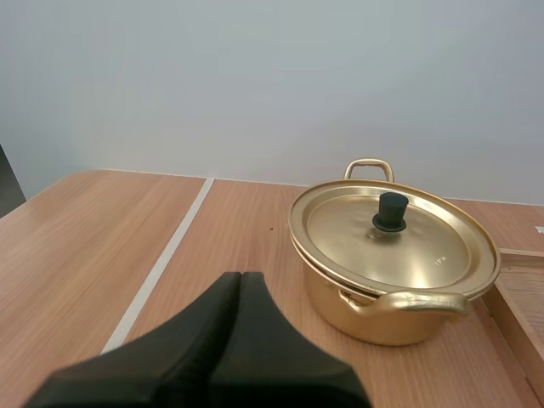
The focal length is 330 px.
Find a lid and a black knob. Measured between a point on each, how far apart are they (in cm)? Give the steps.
Lid: pixel (382, 237), depth ≈ 26.2 cm
Black knob: pixel (388, 220), depth ≈ 26.8 cm
Offset across the image ≈ 1.5 cm
Depth offset = 26.8 - 26.2 = 0.6 cm
Distance = √(offset across the image² + depth offset²) = √(1.5² + 0.6²) = 1.6 cm
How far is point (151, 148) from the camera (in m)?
0.494
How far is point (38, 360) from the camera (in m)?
0.239
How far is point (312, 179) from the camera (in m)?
0.493
